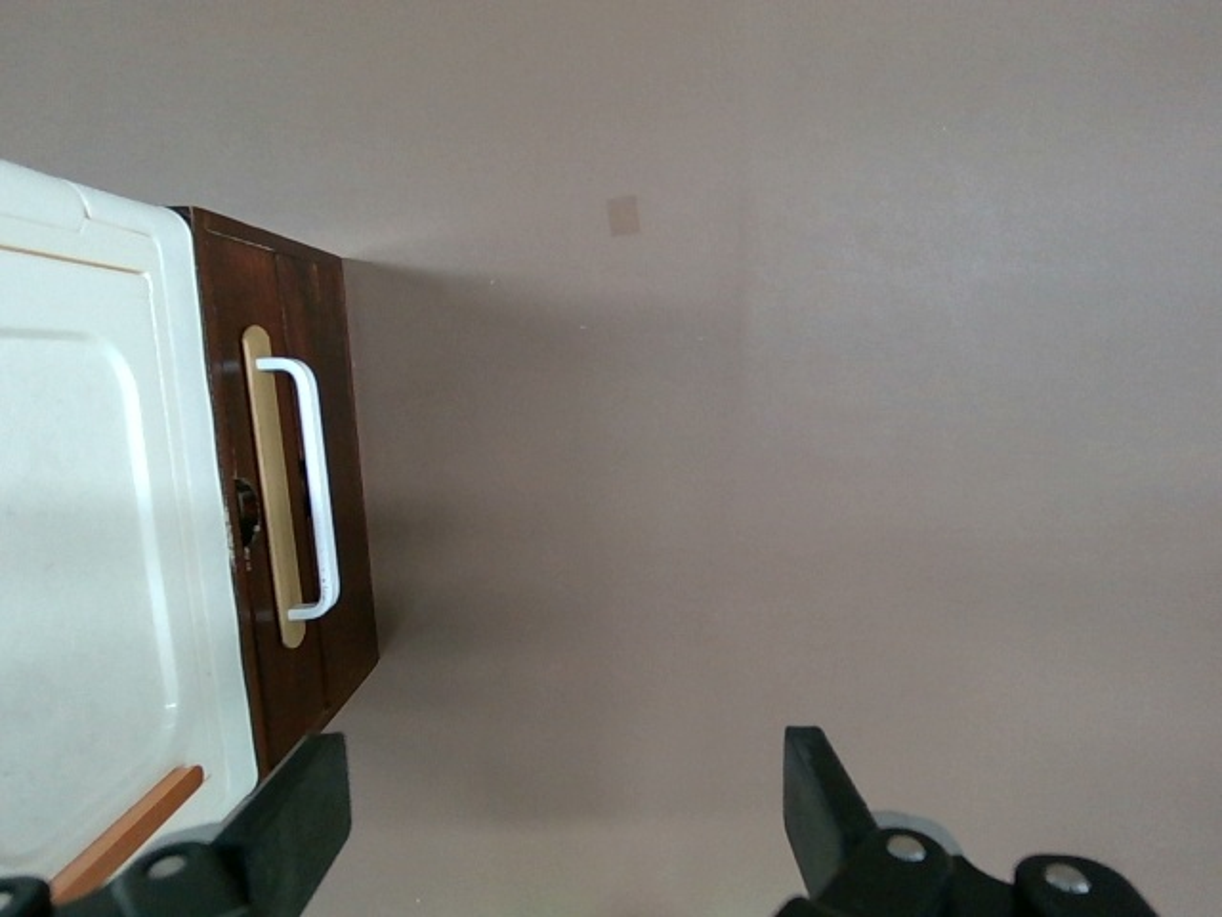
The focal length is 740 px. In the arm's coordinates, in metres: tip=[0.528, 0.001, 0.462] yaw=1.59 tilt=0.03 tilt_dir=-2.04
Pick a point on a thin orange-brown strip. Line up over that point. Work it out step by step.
Thin orange-brown strip: pixel (126, 835)
Spot straight below the gripper: (613, 448)
Error right in the image: about -0.211 m
Error up in the image: about -0.133 m
Image right, in the arm's axes = (cos(yaw), sin(yaw)) = (cos(1.59), sin(1.59)) = (-0.019, 1.000)
Image up, in the arm's axes = (-sin(yaw), cos(yaw)) = (-1.000, -0.019)
Move = error right * image right + error up * image up = -0.211 * (-0.019, 1.000) + (-0.133) * (-1.000, -0.019) = (0.137, -0.208) m
Target = tip + move = (0.528, 0.001) + (0.137, -0.208) = (0.665, -0.207) m
Distance to move = sqrt(0.137^2 + (-0.208)^2) = 0.249 m
Lined up before the move (within 0.02 m)? 0.249 >= 0.02, so no
